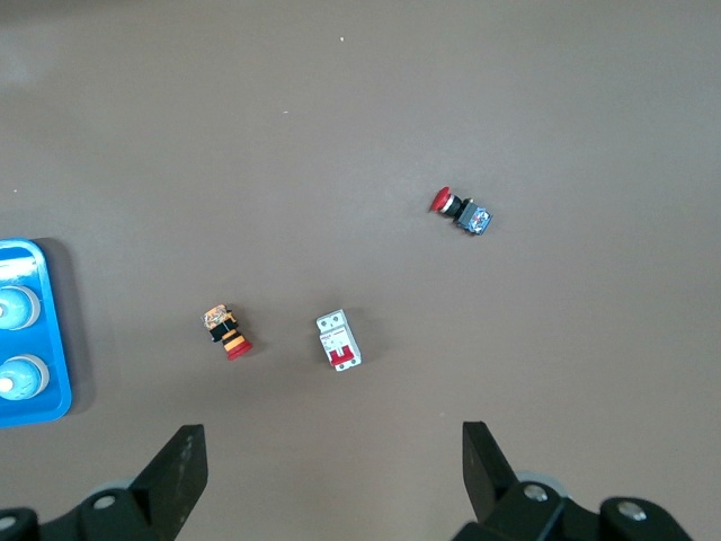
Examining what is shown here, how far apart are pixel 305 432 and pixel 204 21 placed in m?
0.604

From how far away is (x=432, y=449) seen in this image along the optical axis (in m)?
0.652

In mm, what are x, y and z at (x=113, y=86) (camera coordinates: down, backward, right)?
(-262, -608, -352)

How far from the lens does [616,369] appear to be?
64.1 centimetres

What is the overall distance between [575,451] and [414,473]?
245 mm

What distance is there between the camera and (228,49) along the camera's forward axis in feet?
1.981

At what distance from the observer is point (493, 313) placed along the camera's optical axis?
635 mm

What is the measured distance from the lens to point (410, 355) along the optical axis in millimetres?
640

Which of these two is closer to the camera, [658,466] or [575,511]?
[575,511]

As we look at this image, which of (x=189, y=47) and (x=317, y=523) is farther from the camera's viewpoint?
(x=317, y=523)

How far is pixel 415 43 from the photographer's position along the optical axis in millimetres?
603

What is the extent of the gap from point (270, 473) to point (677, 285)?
0.664 m

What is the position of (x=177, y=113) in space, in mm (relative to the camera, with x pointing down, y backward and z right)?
(-224, -611, -262)

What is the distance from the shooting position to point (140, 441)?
65.1 centimetres

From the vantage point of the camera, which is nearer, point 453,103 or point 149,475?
point 149,475

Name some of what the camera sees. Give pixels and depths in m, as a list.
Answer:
- bells (15, 304): 0.601 m

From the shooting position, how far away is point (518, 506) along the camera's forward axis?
0.099 metres

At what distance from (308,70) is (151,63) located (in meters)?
0.220
